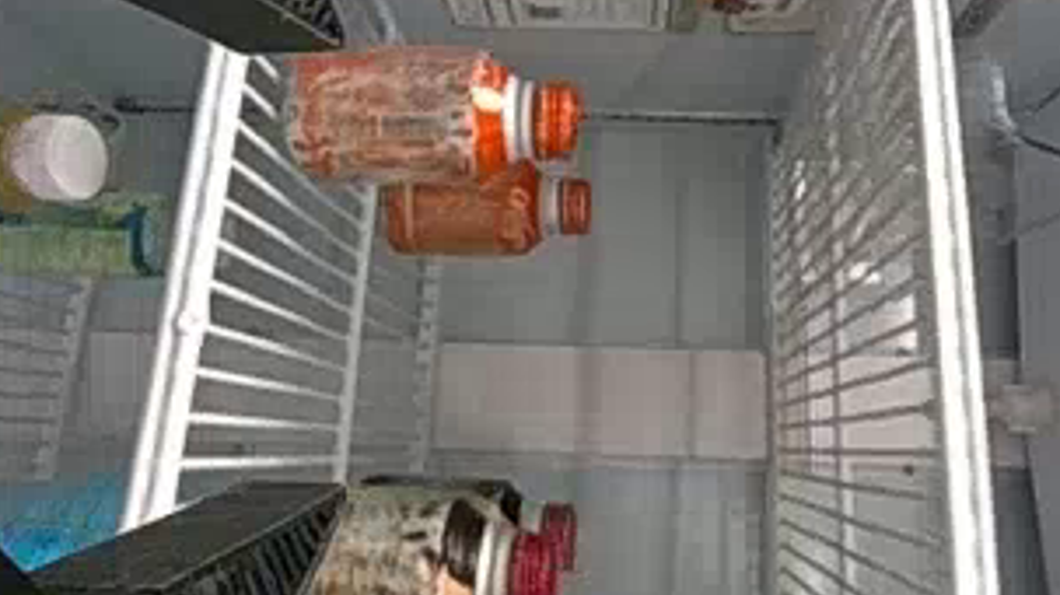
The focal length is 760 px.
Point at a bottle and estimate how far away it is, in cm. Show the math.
Position in the image: (400, 113)
Edge pixels: (285, 113), (578, 113)
Span in pixels = 578 - 285 = 293 px
True span ≈ 13.1 cm
Depth = focal length × true span / span in pixels = 760 × 13.1 / 293 = 34.0 cm
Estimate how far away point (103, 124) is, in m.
0.639
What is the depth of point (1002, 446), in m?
0.573
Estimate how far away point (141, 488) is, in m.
0.262
